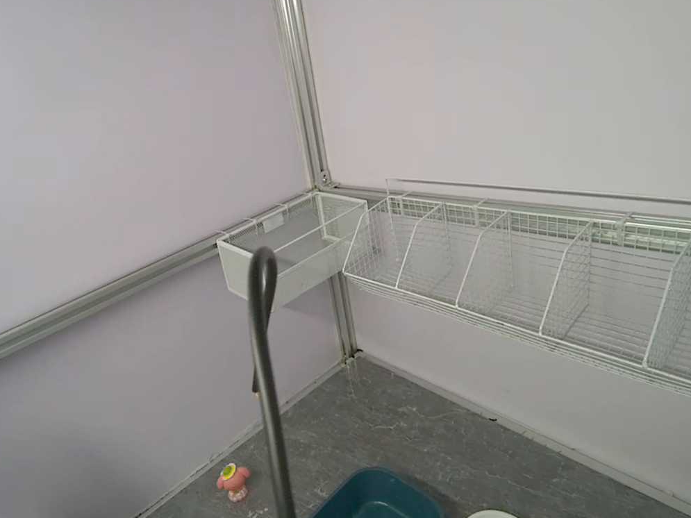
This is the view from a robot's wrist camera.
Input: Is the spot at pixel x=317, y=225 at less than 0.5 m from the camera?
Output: No.
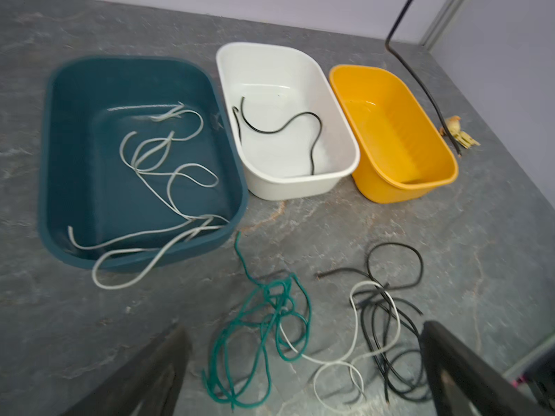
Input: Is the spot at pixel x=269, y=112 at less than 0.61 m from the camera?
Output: Yes.
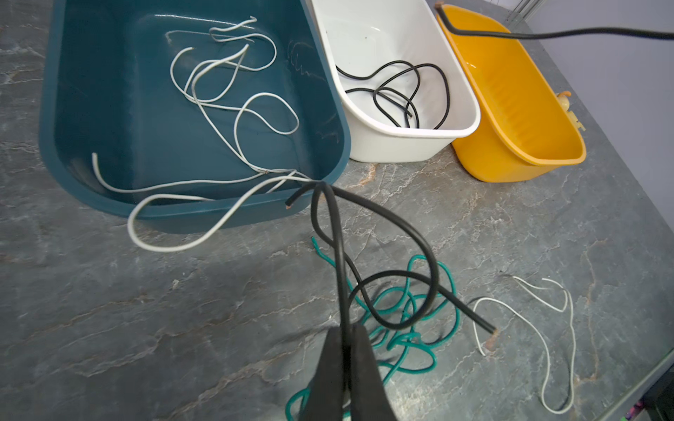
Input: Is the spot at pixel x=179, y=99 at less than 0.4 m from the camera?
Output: Yes.
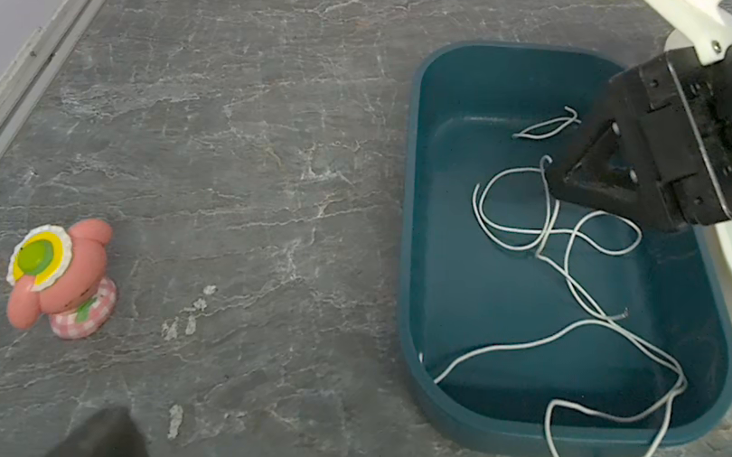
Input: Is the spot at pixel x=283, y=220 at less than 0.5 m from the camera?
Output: Yes.
